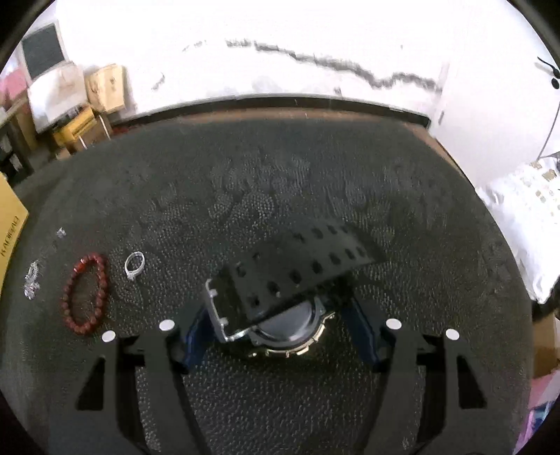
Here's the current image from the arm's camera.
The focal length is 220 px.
Prompt: If I'm looking through this camera, how far away is pixel (337, 335)? Answer in mm. Return JSON.
Response: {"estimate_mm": 97}

Prompt: Pixel (176, 230) — depth? Answer in mm. Return JSON.
Response: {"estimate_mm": 137}

Prompt: I want to know how far pixel (453, 315) is from the camera. Answer in mm. Return JSON.
Response: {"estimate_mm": 97}

Prompt: is pixel (274, 333) behind pixel (279, 93) depth-wise
Return JSON.
Response: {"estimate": false}

Prompt: is pixel (168, 89) nearer to camera compared to pixel (281, 304)
Return JSON.
Response: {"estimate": false}

Prompt: how far between pixel (279, 93) and pixel (453, 315)
Answer in mm. Return JSON.
Response: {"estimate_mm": 1452}

